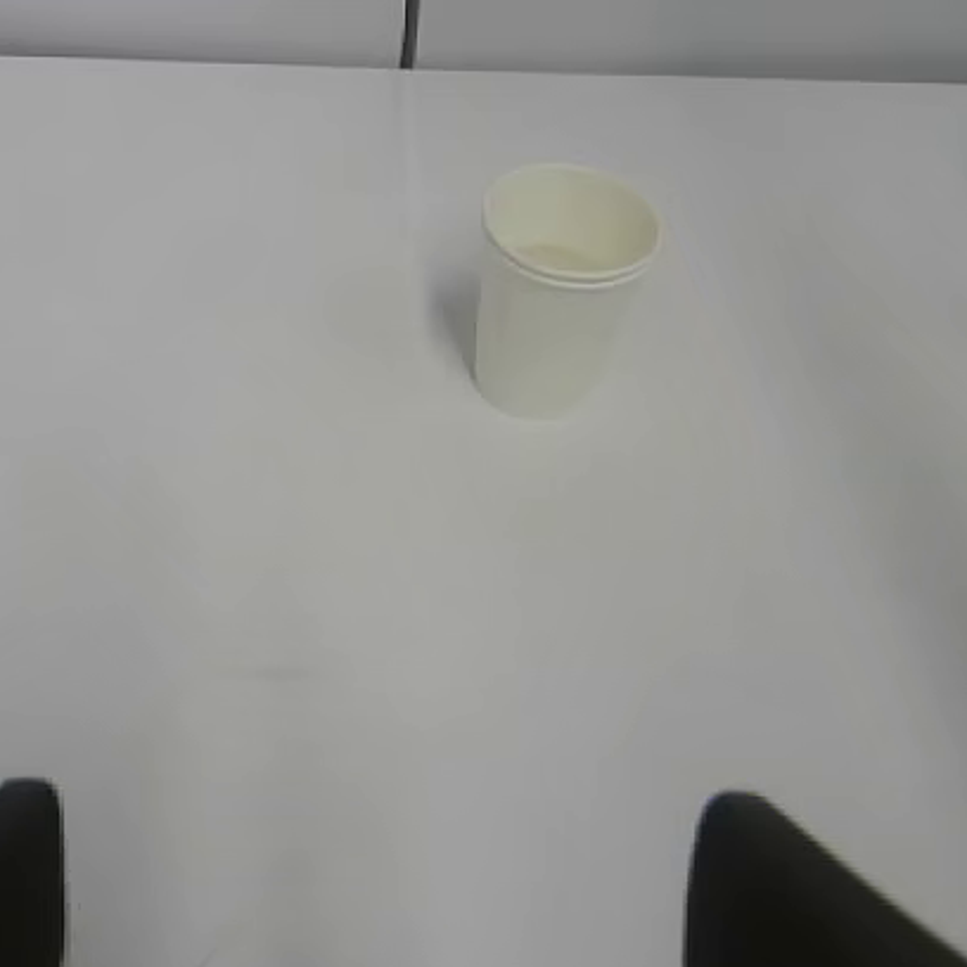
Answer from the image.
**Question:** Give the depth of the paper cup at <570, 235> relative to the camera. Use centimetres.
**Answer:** 47.5 cm

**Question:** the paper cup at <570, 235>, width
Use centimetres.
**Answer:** 5.6 cm

